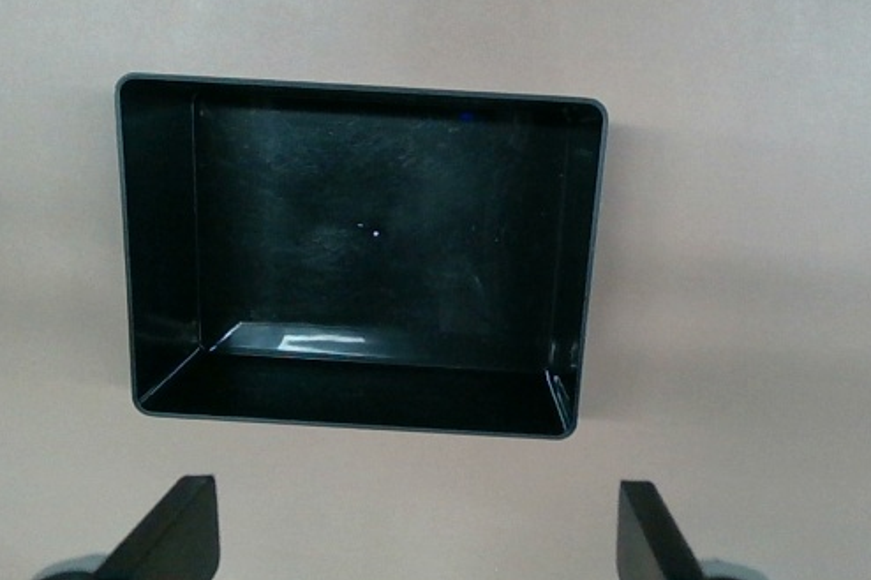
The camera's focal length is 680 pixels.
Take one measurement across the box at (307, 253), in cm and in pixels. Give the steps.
Physical span ≈ 33.2 cm
Endpoints: (126, 243), (589, 269)
Span in the image = √((589 − 126)² + (269 − 243)²) = 464 px
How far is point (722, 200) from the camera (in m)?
0.553
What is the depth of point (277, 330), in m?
0.579
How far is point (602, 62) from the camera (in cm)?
53.2
